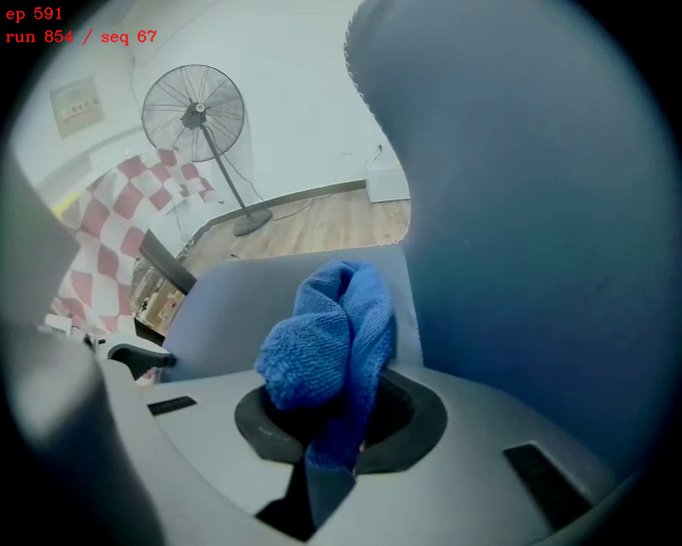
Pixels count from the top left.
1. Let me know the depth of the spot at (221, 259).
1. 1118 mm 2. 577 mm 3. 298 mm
1
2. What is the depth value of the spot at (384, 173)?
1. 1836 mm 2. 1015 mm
2
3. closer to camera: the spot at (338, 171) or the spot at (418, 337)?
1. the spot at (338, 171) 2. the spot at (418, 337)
2
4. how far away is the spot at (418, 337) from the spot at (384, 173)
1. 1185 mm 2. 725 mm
1
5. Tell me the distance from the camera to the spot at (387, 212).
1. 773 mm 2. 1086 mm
2
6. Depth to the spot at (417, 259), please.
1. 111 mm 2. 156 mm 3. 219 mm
2
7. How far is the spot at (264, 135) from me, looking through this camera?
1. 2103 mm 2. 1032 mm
2
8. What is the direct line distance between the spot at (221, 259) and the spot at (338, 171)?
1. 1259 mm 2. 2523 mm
1
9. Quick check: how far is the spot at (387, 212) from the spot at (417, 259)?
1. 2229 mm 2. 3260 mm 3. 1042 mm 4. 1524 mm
3
